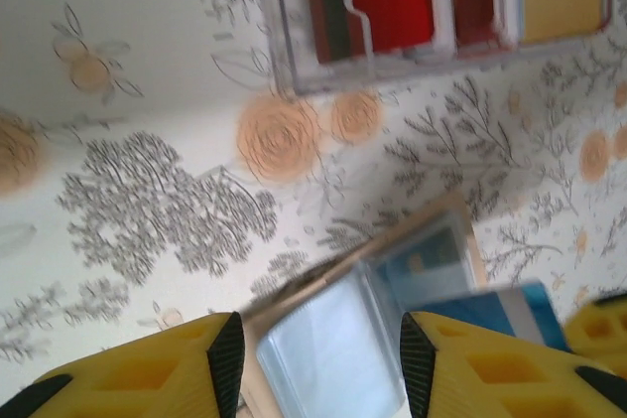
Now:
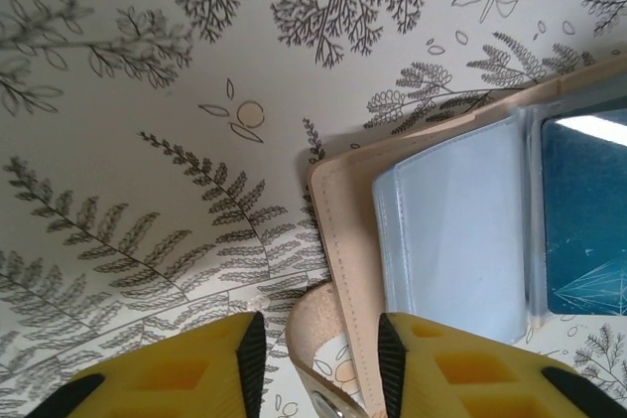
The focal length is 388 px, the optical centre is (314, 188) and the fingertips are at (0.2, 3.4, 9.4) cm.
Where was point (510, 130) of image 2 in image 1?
[354, 281]
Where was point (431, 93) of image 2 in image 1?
[294, 268]
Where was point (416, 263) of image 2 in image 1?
[299, 386]
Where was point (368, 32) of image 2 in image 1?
[243, 248]
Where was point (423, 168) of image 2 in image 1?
[293, 324]
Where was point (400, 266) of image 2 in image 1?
[288, 388]
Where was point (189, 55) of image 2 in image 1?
[128, 297]
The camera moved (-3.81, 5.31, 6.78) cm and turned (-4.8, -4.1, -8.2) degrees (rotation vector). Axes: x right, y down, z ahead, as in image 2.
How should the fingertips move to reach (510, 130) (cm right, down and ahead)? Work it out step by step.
Same point in image 1: (354, 281)
Lens distortion: small
With the camera's turn undone = (354, 281) rotated by (4.8, 4.1, 8.2) degrees = (370, 255)
Shift in x = 370 - 510 = -140 px
Pixels from centre = 370 - 314 = 56 px
Depth = (focal length * move right - pixels from centre * move ahead) / shift = (388 * (-3.81) - 56 * 6.78) / (-140) = (-1478.28 - 379.68) / (-140) = -1857.96 / (-140) = 13.3 cm
Right of the camera = (x - centre x) * depth / focal length = (510 - 314) * 13.3 / 388 = 6.7 cm
Down from the camera = (y - centre y) * depth / focal length = (130 - 188) * 13.3 / 388 = -2.0 cm
Offset = (right, down, depth) - fingertips = (6.7, -2.0, 13.3) - (0.2, 3.4, 9.4) = (6.5, -5.4, 3.9) cm
If I closed now, would that point be between the fingertips? no
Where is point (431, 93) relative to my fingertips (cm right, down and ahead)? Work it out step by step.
Same point in image 1: (294, 268)
Lens distortion: small
With the camera's turn undone = (294, 268) rotated by (4.8, 4.1, 8.2) degrees = (313, 233)
Shift in y = 233 - 93 = 140 px
Pixels from centre = 233 - 188 = 45 px
Depth = (focal length * move down - pixels from centre * move ahead) / shift = (388 * 5.31 - 45 * 6.78) / 140 = (2060.28 - 305.1) / 140 = 1755.18 / 140 = 12.5 cm
Right of the camera = (x - centre x) * depth / focal length = (431 - 314) * 12.5 / 388 = 3.8 cm
Down from the camera = (y - centre y) * depth / focal length = (93 - 188) * 12.5 / 388 = -3.1 cm
Offset = (right, down, depth) - fingertips = (3.8, -3.1, 12.5) - (0.2, 3.4, 9.4) = (3.6, -6.5, 3.1) cm
If I closed now, would that point be between the fingertips? no
